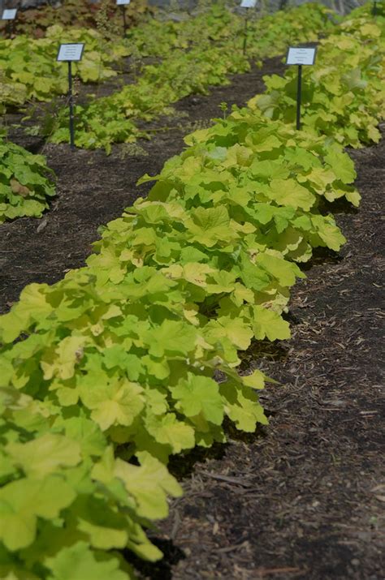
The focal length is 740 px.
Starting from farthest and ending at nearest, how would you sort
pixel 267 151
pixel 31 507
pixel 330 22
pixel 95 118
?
1. pixel 330 22
2. pixel 95 118
3. pixel 267 151
4. pixel 31 507

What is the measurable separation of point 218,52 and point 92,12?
341 cm

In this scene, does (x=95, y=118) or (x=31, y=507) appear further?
(x=95, y=118)

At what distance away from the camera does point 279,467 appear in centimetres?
278

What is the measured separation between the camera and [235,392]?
115 inches

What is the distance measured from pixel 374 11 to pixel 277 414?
10.8 meters

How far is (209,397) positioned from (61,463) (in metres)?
0.81

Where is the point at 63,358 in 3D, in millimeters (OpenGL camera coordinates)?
(-432, -232, -2490)

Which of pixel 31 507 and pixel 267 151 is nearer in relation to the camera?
pixel 31 507

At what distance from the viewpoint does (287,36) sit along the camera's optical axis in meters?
12.5

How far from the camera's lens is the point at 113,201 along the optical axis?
559cm

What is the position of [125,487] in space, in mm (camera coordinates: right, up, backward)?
(-184, -543, -2033)

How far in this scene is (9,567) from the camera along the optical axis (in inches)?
72.1

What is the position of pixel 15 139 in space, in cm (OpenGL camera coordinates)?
(-170, 144, -709)

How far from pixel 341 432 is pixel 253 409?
39 cm

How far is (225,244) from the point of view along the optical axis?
3.54 metres

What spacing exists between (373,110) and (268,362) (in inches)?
167

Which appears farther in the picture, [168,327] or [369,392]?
[369,392]

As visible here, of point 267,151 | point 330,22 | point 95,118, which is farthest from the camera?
point 330,22

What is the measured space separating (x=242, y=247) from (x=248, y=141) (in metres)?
1.12

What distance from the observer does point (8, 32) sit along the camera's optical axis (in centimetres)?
1154

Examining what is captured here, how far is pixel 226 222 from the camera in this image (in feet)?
11.7

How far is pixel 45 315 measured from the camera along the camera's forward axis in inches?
105
